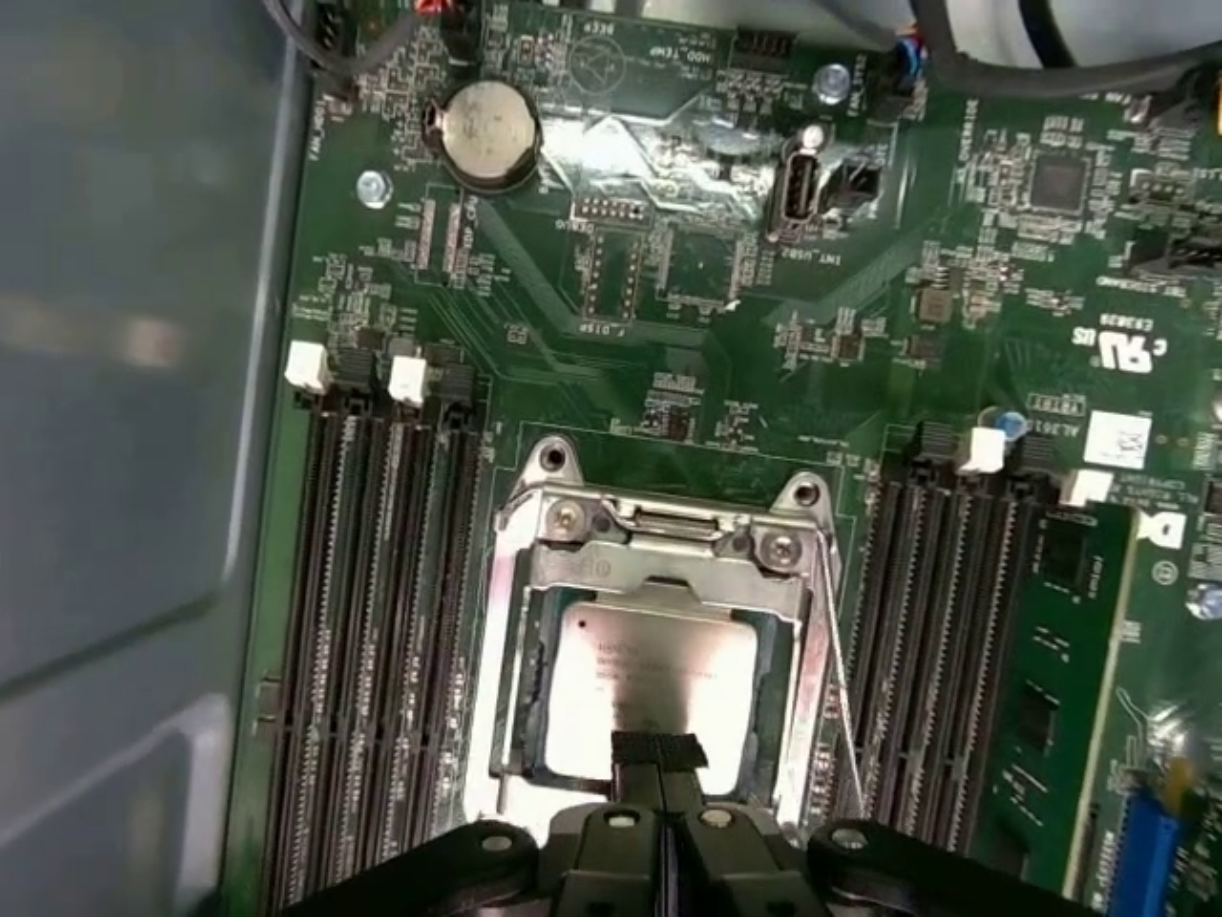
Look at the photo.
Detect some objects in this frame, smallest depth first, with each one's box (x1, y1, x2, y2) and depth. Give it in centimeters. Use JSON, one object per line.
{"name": "black cable", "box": [911, 0, 1222, 99], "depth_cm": 14.4}
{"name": "black cable", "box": [262, 0, 414, 78], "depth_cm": 14.8}
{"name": "black USB port", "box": [766, 128, 823, 241], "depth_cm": 15.2}
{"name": "black memory slot", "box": [951, 499, 1039, 850], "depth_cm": 16.0}
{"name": "silver CPU processor", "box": [464, 436, 840, 839], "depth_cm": 16.1}
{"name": "metal CPU socket", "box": [544, 602, 758, 795], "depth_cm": 16.1}
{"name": "blue connector", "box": [1107, 791, 1180, 917], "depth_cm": 16.2}
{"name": "black memory slot", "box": [932, 495, 1010, 850], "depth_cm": 16.3}
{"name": "green computer motherboard", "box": [225, 0, 1222, 915], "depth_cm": 16.3}
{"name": "black memory slot", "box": [874, 487, 949, 825], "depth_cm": 16.4}
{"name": "black memory slot", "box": [894, 491, 970, 835], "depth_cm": 16.5}
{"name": "black memory slot", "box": [831, 481, 905, 816], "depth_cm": 16.5}
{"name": "black memory slot", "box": [306, 416, 372, 894], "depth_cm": 16.6}
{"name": "black memory slot", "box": [916, 495, 991, 842], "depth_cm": 16.6}
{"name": "black memory slot", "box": [857, 487, 926, 820], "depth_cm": 16.6}
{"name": "black memory slot", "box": [321, 418, 390, 885], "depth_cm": 16.6}
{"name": "black memory slot", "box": [407, 428, 479, 846], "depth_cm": 16.7}
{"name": "black memory slot", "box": [359, 420, 435, 867], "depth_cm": 16.8}
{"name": "black memory slot", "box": [260, 409, 344, 915], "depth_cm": 17.1}

